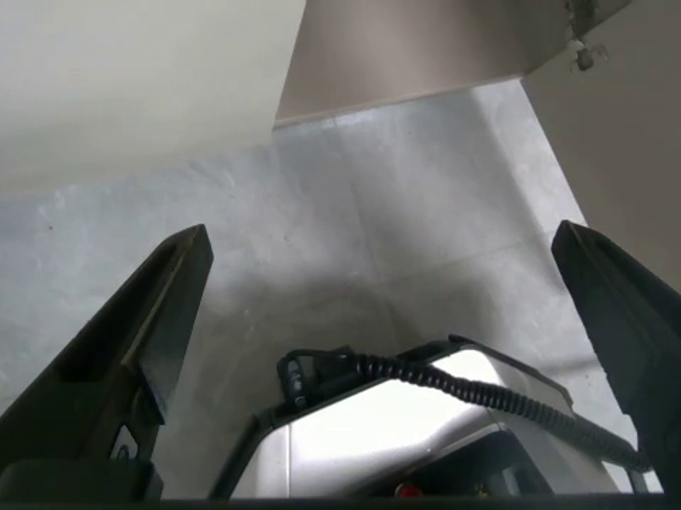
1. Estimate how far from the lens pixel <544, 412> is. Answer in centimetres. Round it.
49 centimetres
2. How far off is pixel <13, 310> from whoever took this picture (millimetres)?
576 millimetres
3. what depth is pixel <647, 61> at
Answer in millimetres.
476 millimetres
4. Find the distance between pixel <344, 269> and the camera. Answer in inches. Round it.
27 inches
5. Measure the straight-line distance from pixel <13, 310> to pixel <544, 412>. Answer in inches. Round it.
25 inches
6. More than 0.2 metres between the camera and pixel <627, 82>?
yes
